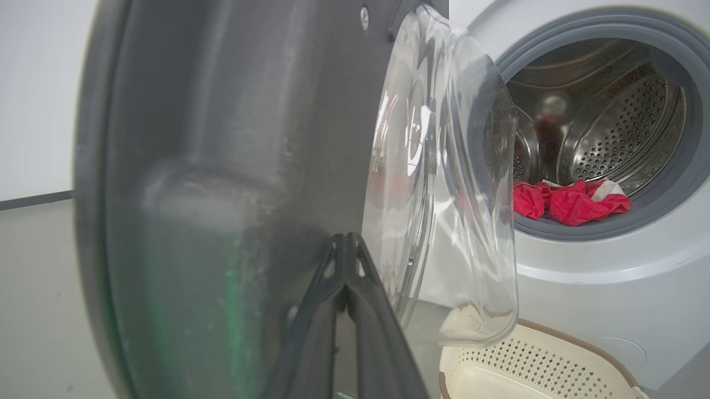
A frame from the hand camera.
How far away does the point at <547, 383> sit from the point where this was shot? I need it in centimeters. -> 51.0 centimeters.
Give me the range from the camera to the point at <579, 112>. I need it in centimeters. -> About 62.0 centimeters.
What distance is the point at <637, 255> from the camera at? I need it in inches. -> Approximately 16.0 inches.
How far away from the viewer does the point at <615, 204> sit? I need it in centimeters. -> I'd estimate 40.9 centimeters.
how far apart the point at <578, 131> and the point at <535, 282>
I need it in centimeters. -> Around 41.6 centimeters.
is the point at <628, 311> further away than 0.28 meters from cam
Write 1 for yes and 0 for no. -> 1
